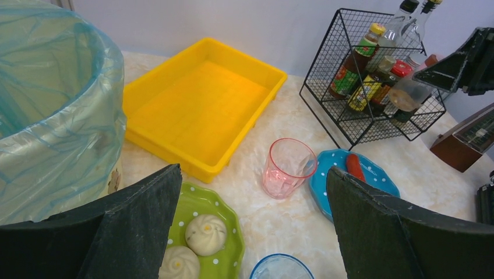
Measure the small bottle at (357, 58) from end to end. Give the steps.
Physical size ~ 19.1 cm
Edge pixels: (335, 97), (378, 24)
Size in pixels = sqrt((378 - 335)**2 + (97 - 24)**2) = 85 px
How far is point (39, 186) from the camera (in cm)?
18.4
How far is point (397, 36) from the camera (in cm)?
57.8
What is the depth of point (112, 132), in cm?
24.6
